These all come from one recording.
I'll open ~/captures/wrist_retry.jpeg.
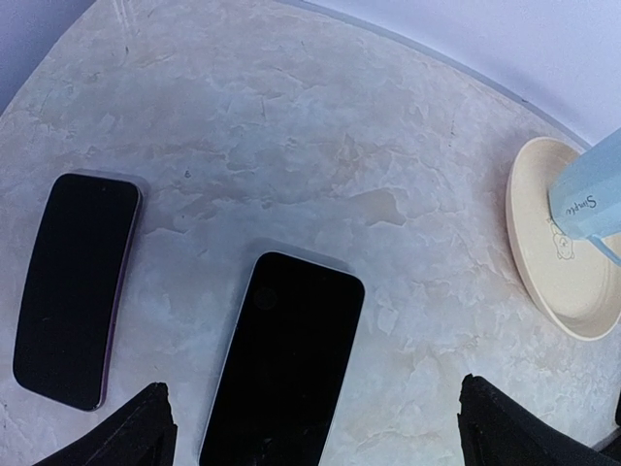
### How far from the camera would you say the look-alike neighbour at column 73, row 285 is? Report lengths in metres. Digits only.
0.173

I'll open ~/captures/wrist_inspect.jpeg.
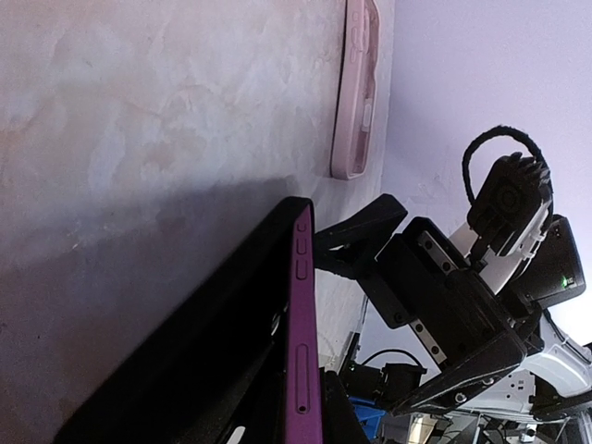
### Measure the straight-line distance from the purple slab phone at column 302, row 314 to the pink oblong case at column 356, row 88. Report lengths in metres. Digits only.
0.166

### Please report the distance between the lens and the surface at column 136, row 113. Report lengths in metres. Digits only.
0.063

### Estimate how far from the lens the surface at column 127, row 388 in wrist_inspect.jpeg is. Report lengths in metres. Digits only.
0.065

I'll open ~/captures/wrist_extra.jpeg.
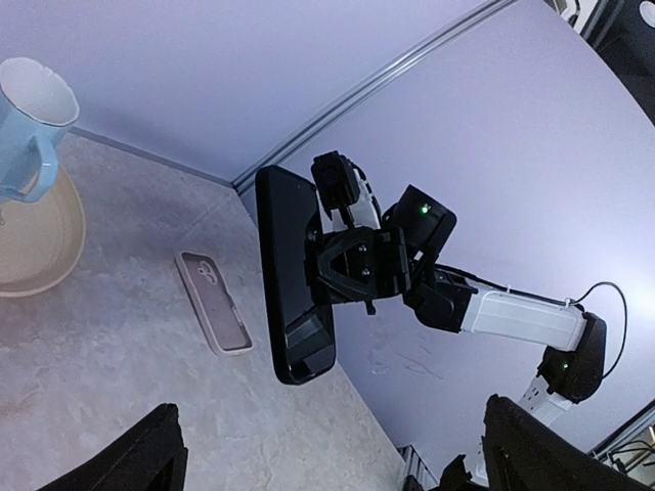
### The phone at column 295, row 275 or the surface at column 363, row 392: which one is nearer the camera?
phone at column 295, row 275

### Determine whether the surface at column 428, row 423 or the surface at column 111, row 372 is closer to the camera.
surface at column 111, row 372

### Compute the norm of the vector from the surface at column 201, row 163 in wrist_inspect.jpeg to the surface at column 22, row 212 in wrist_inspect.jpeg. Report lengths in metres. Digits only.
0.053

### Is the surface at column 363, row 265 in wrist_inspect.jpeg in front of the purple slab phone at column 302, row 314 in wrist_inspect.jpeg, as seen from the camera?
No.

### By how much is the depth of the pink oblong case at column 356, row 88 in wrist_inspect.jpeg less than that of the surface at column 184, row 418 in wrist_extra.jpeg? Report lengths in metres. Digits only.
0.101

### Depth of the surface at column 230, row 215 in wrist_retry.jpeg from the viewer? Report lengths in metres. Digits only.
0.218

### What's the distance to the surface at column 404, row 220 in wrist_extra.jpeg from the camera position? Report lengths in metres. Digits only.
0.394

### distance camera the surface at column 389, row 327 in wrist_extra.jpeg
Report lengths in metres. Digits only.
0.758

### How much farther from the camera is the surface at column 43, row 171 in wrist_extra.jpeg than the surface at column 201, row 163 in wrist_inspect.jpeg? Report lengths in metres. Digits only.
0.102

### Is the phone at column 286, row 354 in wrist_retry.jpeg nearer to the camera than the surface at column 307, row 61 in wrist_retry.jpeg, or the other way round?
phone at column 286, row 354 in wrist_retry.jpeg

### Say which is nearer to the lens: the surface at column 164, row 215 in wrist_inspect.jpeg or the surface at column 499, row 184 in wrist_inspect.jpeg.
surface at column 164, row 215 in wrist_inspect.jpeg

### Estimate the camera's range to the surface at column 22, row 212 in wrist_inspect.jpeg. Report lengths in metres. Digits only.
0.042

